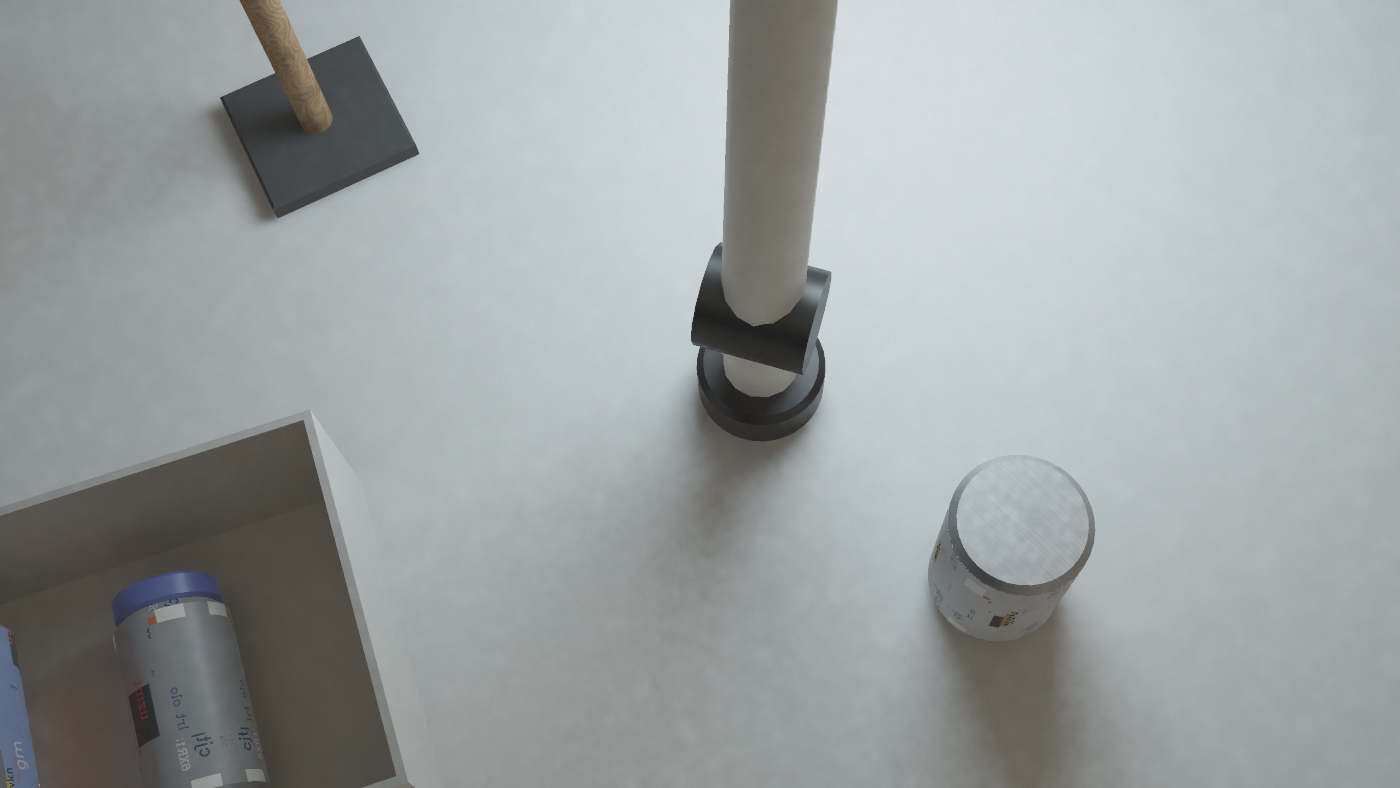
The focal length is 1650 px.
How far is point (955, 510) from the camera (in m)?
0.831
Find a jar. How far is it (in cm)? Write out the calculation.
Pixel: (186, 685)
Opposite edges: (125, 699), (244, 674)
Apparent span = sqrt((244 - 125)**2 + (699 - 674)**2) = 122 px
Real span ~ 6.1 cm
Distance from the camera = focal length * real span / apparent span = 1650 * 6.1 / 122 = 82.5 cm
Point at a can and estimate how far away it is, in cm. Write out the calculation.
Pixel: (1010, 547)
Opposite edges: (942, 524), (1078, 573)
Apparent span = sqrt((1078 - 942)**2 + (573 - 524)**2) = 145 px
Real span ~ 7.1 cm
Distance from the camera = focal length * real span / apparent span = 1650 * 7.1 / 145 = 80.8 cm
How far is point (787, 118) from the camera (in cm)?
69.6
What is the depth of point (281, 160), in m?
1.026
